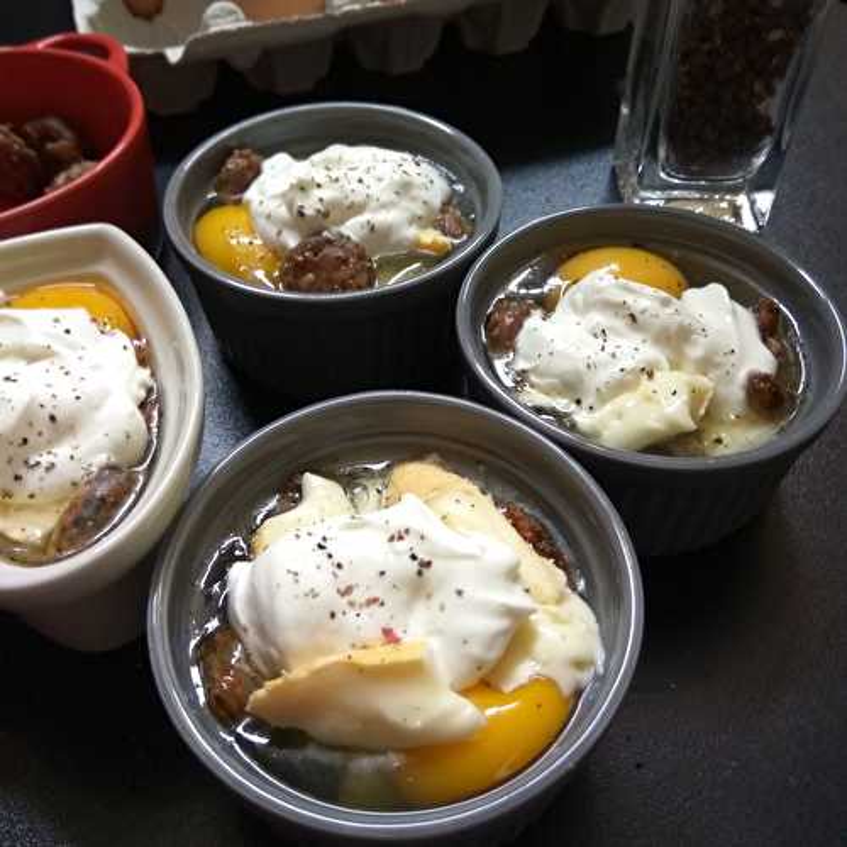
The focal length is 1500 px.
Estimate the distance from the camera to the whipped cream dollop at (400, 614).
A) 0.288 m
B) 0.149 m
A
Estimate the distance from the camera to the sliced sausage at (226, 675).
A) 0.480 m
B) 0.183 m
C) 0.296 m
D) 0.113 m
C
Estimate the distance from the camera to the raw egg yolk at (487, 746).
A) 0.280 m
B) 0.143 m
A
Estimate the distance from the camera to the gray ramekin at (337, 321).
A) 0.368 m
B) 0.261 m
C) 0.185 m
D) 0.131 m
A
Estimate the distance from the camera to the browned sausage piece at (327, 265).
A) 0.979 m
B) 1.587 m
C) 0.372 m
D) 0.603 m
C
Estimate the distance from the camera to the spot at pixel (542, 231).
A) 0.385 m
B) 0.086 m
C) 0.041 m
D) 0.182 m
A
how far away is the spot at pixel (109, 564) from the camera in this shot
A) 0.292 m
B) 0.501 m
A
So how far away from us is the spot at pixel (549, 720) in this picture?
A) 0.430 m
B) 0.647 m
C) 0.286 m
C
